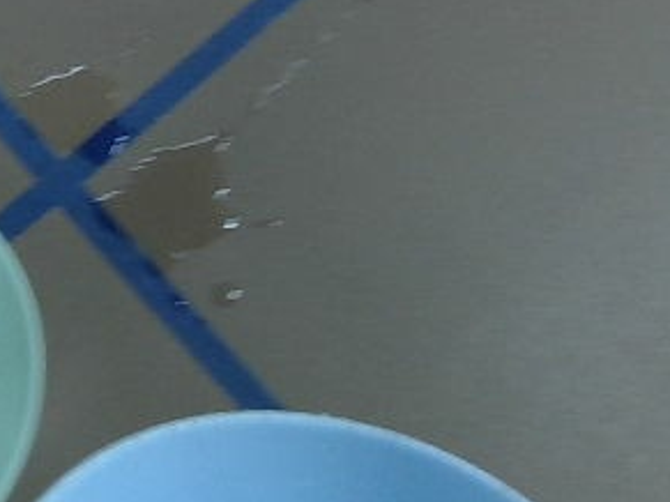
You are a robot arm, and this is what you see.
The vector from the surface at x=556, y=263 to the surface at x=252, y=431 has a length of 0.22 meters.
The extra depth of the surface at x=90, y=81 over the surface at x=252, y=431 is 0.18 meters.
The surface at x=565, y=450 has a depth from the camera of 0.34 meters.
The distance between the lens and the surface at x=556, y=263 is 0.36 meters.
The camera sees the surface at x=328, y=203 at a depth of 0.34 meters.
